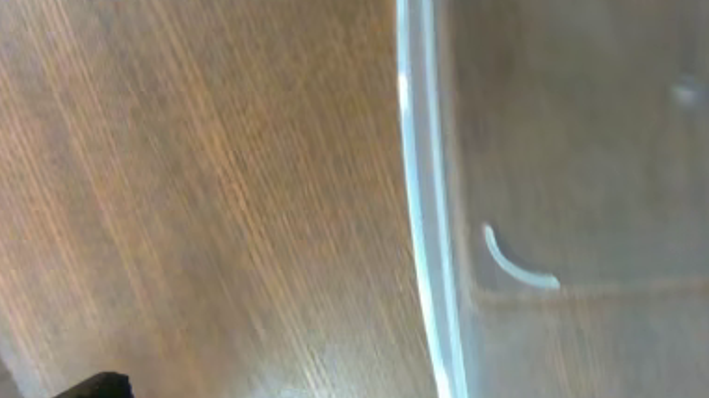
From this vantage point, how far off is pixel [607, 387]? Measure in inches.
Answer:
9.8
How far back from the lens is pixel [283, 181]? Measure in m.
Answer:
0.232
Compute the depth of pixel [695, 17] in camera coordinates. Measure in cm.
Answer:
19.8
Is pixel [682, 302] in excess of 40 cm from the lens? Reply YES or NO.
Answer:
NO
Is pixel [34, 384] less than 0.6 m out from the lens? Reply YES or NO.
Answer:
YES
